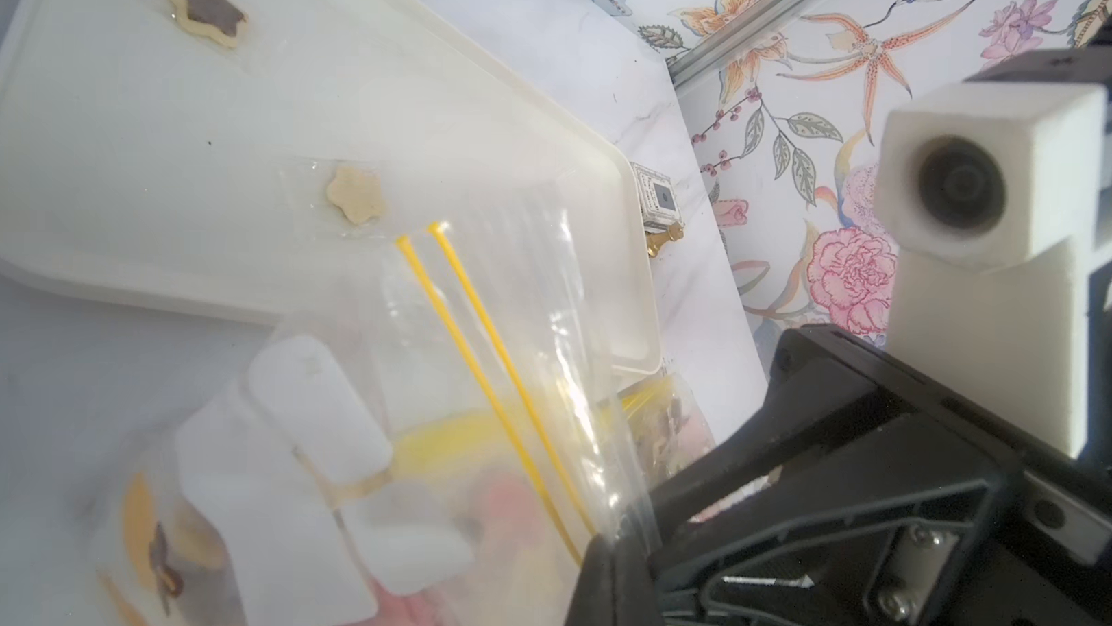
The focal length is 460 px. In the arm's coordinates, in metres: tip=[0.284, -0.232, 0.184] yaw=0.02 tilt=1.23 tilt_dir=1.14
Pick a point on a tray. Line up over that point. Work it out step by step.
Tray: at (107, 175)
Going straight down, the gripper lands at: (296, 583)
Error right in the picture ≈ -0.109 m
Error up in the picture ≈ 0.125 m
Picture right, in the arm's axes = (cos(yaw), sin(yaw)) = (cos(0.02), sin(0.02)) = (1.000, 0.020)
Picture up, in the arm's axes = (-sin(yaw), cos(yaw)) = (-0.020, 1.000)
Move = error right × picture right + error up × picture up = -0.109 × (1.000, 0.020) + 0.125 × (-0.020, 1.000) = (-0.112, 0.123) m
Target = tip + move = (0.284, -0.232) + (-0.112, 0.123) = (0.172, -0.109) m
Distance to move = √((-0.112)² + 0.123²) = 0.166 m
Lined up to begin with (within 0.02 m)? 0.166 ≥ 0.02, so no
